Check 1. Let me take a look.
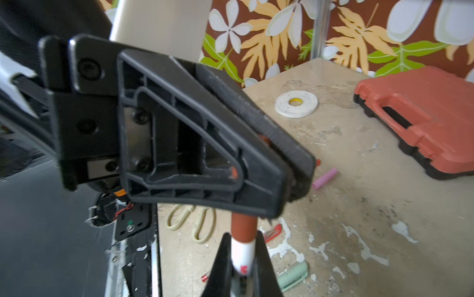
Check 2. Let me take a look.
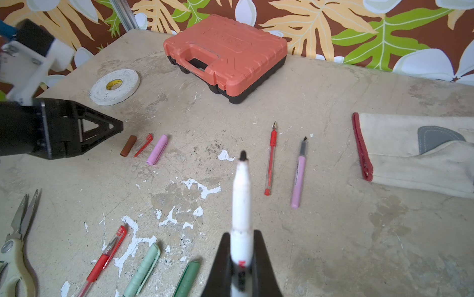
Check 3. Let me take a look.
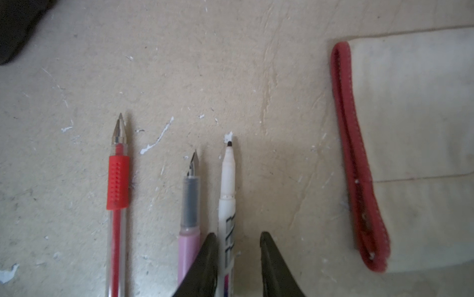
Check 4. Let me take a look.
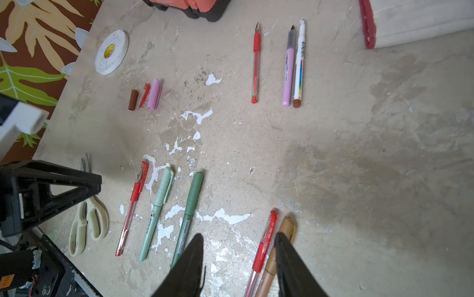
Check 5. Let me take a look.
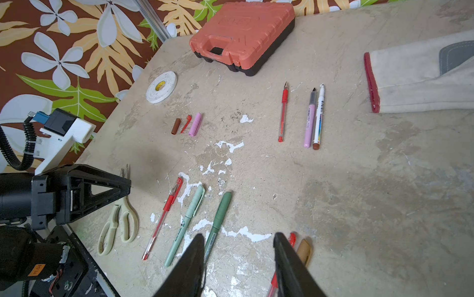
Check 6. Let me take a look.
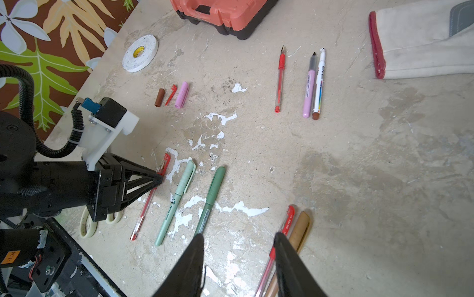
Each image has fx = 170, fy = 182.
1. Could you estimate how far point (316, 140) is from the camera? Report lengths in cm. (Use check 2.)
30.4 cm
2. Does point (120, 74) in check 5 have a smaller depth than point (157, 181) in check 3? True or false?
false
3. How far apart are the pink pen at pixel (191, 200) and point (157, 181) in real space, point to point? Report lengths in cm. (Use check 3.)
2.6 cm
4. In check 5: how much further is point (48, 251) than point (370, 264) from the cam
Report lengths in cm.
15.9 cm
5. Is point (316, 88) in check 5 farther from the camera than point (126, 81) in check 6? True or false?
false
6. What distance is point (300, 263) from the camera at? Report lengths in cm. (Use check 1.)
25.2 cm
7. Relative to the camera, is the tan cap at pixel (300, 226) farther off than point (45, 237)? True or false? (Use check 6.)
false
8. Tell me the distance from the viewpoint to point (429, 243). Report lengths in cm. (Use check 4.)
15.2 cm
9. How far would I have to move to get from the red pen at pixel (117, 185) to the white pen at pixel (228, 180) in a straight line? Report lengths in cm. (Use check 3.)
6.4 cm
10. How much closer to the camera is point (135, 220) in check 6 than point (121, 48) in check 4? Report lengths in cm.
11.8 cm
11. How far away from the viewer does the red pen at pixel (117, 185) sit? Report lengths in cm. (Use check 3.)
9.9 cm
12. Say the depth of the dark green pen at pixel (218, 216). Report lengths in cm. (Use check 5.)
28.4 cm
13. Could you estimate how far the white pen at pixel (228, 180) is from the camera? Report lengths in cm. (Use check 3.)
10.0 cm
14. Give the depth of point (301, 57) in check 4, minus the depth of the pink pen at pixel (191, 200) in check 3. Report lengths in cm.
12.9 cm
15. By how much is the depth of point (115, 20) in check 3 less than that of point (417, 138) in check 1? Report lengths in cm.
18.2 cm
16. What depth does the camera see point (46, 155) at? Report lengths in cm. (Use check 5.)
23.4 cm
